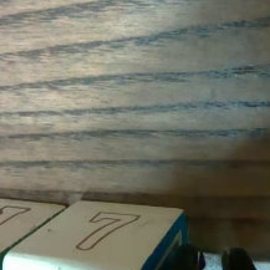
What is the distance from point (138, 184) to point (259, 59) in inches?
1.77

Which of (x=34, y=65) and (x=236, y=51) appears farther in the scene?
(x=34, y=65)

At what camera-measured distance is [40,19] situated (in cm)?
10.7

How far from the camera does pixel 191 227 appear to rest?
10.4 cm

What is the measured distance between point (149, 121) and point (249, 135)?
0.082ft

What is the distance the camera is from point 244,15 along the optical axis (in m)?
0.09

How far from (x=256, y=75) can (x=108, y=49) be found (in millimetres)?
37

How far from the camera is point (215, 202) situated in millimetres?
100

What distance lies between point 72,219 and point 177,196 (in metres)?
0.03

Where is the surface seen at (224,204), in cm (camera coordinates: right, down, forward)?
(2.2, 1.7, 9.9)

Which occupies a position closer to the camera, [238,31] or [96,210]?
[238,31]

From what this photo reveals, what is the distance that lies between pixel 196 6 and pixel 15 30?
0.05 metres

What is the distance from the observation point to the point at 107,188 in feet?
0.37

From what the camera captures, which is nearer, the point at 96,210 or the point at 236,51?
the point at 236,51

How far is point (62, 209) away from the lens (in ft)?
0.38

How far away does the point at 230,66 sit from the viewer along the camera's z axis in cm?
8.9

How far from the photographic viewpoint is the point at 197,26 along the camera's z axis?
0.297 ft

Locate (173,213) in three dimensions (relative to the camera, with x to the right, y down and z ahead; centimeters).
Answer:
(1.0, 2.0, 10.2)

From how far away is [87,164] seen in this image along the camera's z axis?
11.2 cm

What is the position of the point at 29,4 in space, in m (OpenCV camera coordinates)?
(-0.025, -0.033, 0.107)
